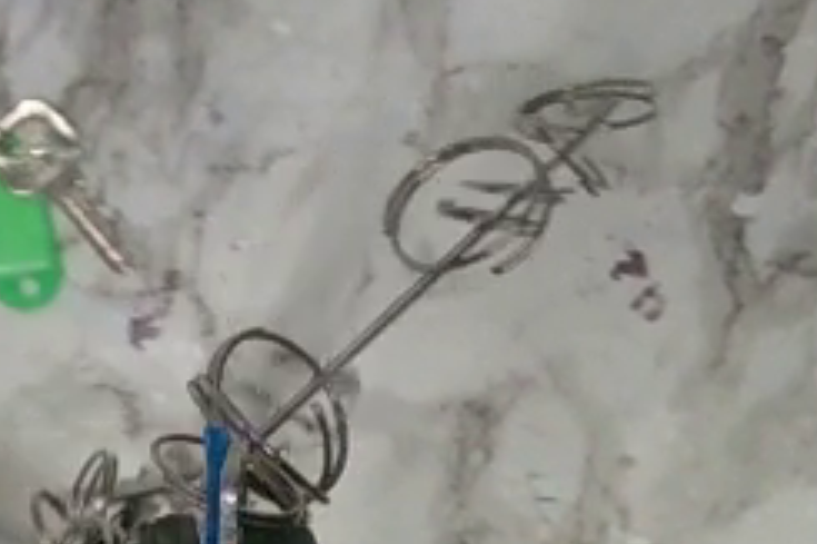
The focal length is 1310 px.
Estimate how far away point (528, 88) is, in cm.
34.8
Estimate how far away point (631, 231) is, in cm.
35.2
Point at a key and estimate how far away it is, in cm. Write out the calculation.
Location: (31, 148)
Edge pixels: (7, 111), (122, 271)
Span in pixels = sqrt((122 - 7)^2 + (271 - 111)^2) = 197 px
Actual span ≈ 5.5 cm
Depth = focal length * actual span / span in pixels = 1310 * 5.5 / 197 = 36.6 cm
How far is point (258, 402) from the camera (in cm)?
37.3
